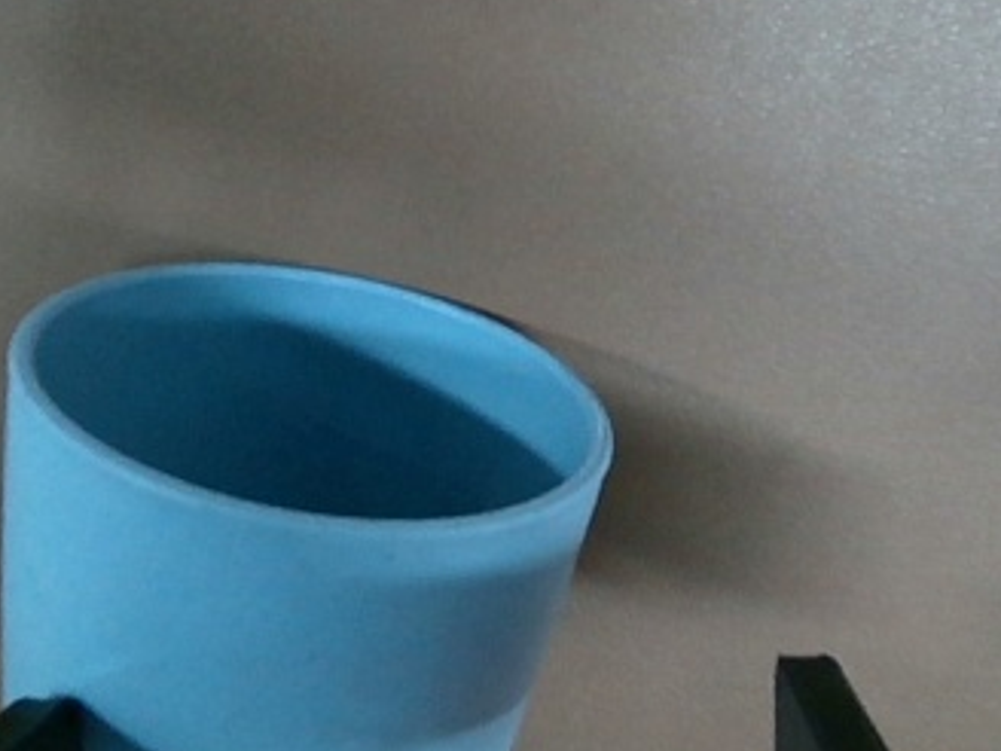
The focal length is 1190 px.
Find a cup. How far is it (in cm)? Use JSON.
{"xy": [300, 676], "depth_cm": 13.4}
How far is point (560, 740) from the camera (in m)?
0.20
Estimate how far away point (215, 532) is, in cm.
12.8
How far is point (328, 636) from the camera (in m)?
0.13
